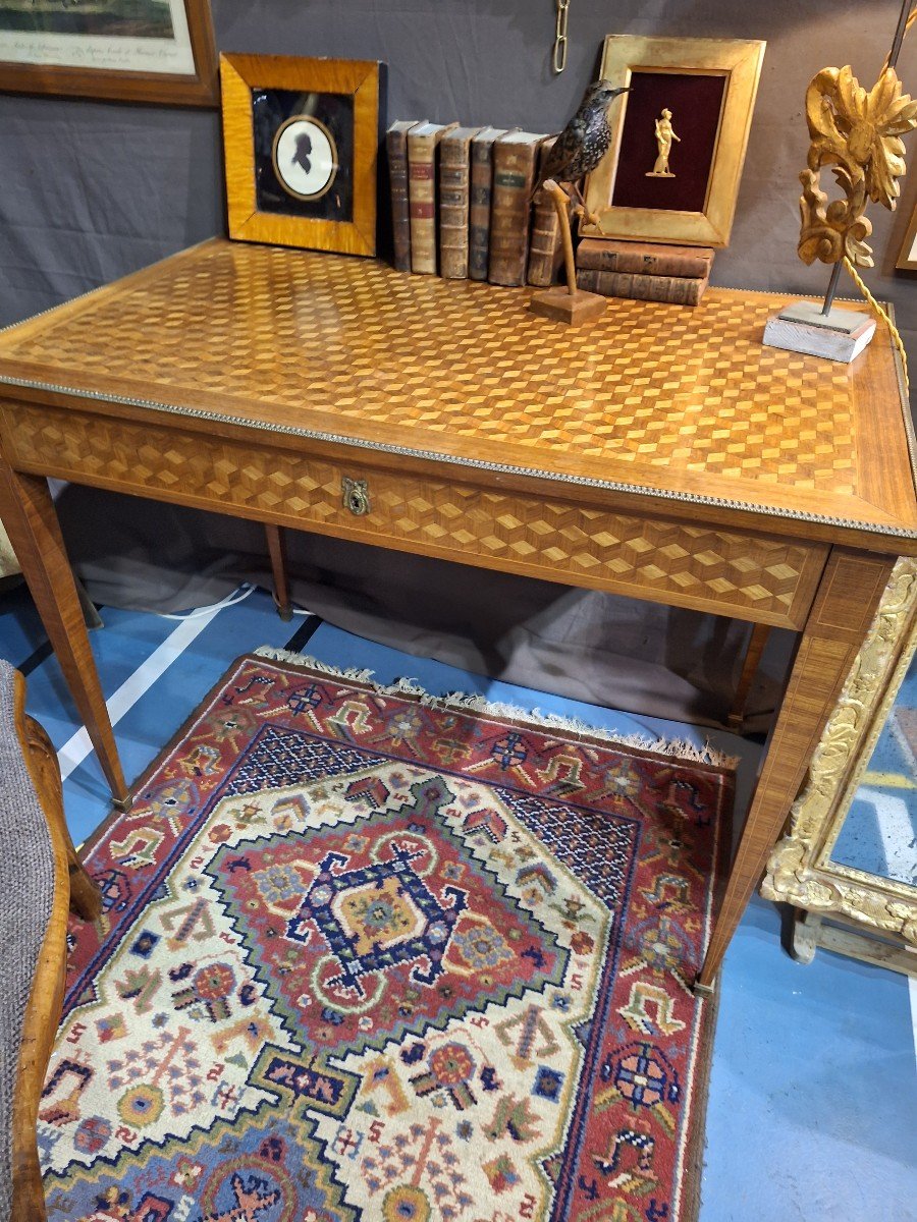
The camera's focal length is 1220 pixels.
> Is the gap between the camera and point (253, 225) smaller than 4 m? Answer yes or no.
yes
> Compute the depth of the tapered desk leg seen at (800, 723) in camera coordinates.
The tapered desk leg seen at (800, 723) is at a depth of 1.51 m.
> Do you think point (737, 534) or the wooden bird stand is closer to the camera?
Comparing how far point (737, 534) and the wooden bird stand are from the camera, the nearer is point (737, 534).
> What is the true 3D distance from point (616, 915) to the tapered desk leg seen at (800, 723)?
As the crow flies, point (616, 915) to the tapered desk leg seen at (800, 723) is 0.58 m.
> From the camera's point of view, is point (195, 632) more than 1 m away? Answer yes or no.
yes
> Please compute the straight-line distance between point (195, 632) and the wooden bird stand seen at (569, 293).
As the crow flies, point (195, 632) to the wooden bird stand seen at (569, 293) is 1.16 m.
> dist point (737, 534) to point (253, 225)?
The real-world distance between point (737, 534) and point (253, 225) is approximately 1.07 m.
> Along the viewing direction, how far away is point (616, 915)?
The scene depth at point (616, 915) is 1.94 m.
